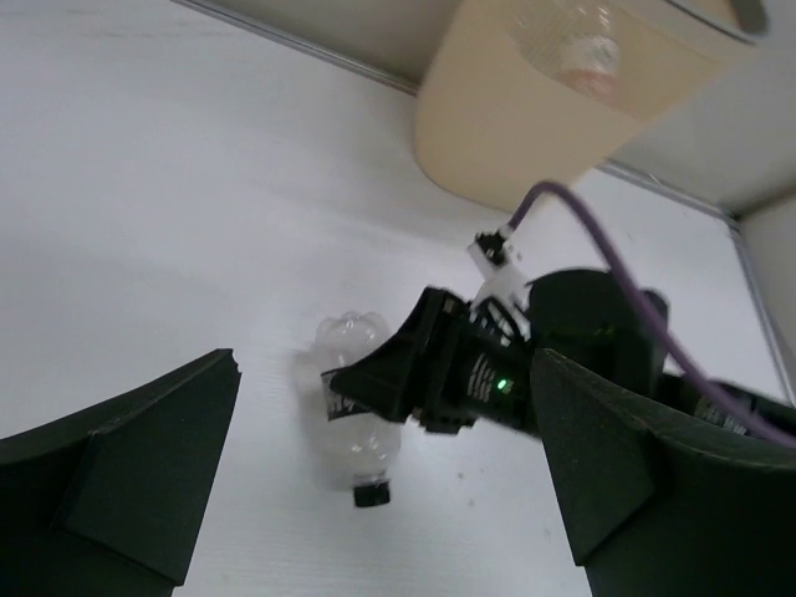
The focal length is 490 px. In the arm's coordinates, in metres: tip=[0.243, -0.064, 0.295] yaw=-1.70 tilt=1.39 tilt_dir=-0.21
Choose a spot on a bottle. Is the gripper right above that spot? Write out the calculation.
Bottle: at (361, 444)
Spot straight below the gripper: (249, 480)
Error right in the picture ≈ 0.088 m
Error up in the picture ≈ 0.033 m
Picture right, in the arm's axes = (cos(yaw), sin(yaw)) = (cos(-1.70), sin(-1.70)) = (-0.129, -0.992)
Picture up, in the arm's axes = (-sin(yaw), cos(yaw)) = (0.992, -0.129)
Move = error right × picture right + error up × picture up = 0.088 × (-0.129, -0.992) + 0.033 × (0.992, -0.129) = (0.021, -0.092) m
Target = tip + move = (0.243, -0.064) + (0.021, -0.092) = (0.264, -0.156) m
Distance to move = √(0.021² + (-0.092)²) = 0.094 m
Lined up (within 0.02 m)? 0.094 ≥ 0.02, so no
